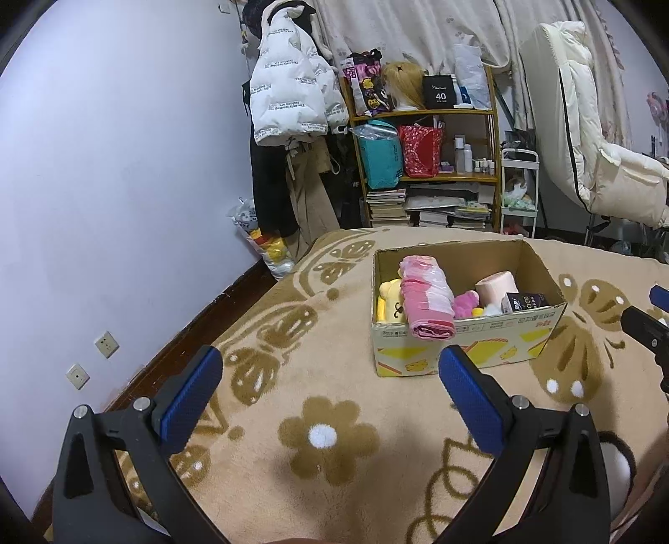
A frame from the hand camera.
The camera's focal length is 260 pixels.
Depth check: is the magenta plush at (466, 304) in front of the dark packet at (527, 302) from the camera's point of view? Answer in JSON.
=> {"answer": false}
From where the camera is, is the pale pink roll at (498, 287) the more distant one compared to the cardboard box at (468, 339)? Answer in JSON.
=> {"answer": true}
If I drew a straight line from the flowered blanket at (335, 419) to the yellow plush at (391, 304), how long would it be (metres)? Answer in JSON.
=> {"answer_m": 0.157}
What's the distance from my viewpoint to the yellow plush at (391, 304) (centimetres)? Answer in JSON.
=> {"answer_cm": 29.7}
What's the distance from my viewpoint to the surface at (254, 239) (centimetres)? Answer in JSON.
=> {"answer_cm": 122.2}
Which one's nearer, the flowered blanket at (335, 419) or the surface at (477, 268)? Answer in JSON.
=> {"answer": "flowered blanket at (335, 419)"}
